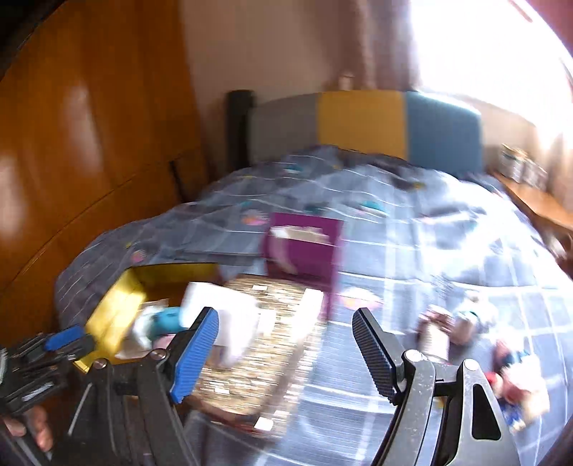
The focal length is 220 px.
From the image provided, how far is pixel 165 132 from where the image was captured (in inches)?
40.93

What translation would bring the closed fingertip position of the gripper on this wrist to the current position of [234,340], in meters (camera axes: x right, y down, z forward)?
(-0.044, 0.039, 0.042)

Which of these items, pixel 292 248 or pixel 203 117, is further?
pixel 203 117

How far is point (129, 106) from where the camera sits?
75.5 centimetres

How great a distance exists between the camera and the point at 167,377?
63 millimetres

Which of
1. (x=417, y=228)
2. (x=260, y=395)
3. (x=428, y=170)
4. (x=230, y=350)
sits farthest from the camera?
(x=428, y=170)

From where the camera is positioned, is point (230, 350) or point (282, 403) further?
point (230, 350)

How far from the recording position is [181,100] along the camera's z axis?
3.526 ft

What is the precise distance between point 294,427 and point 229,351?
135mm

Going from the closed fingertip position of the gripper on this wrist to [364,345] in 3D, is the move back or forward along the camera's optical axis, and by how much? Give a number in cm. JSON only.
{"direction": "back", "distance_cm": 3.6}

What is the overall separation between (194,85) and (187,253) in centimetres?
136.6

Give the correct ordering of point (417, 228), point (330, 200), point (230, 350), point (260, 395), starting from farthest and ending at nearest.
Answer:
point (330, 200) → point (417, 228) → point (230, 350) → point (260, 395)

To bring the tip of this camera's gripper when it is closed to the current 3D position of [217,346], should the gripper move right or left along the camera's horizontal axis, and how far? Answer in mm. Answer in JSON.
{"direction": "left", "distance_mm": 63}

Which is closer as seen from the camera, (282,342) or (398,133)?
(282,342)

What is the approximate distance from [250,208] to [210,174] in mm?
1109

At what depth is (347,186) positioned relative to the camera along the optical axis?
2.050ft

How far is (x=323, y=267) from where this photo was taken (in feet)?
0.837

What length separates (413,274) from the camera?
361 millimetres

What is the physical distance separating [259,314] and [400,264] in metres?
0.309

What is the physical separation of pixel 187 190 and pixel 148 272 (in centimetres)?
99.3

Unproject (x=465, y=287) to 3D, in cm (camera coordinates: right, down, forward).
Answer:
(33.5, 6.8, 30.2)

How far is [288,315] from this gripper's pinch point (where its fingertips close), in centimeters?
8.6

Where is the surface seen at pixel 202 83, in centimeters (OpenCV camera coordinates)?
(-56.6, -114.2, 110.2)

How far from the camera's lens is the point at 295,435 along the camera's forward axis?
0.610 feet

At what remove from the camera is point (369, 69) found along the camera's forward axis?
735 mm

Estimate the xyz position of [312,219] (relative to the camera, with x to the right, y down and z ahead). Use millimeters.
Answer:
(35, -38, 273)

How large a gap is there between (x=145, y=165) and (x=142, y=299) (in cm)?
91.6
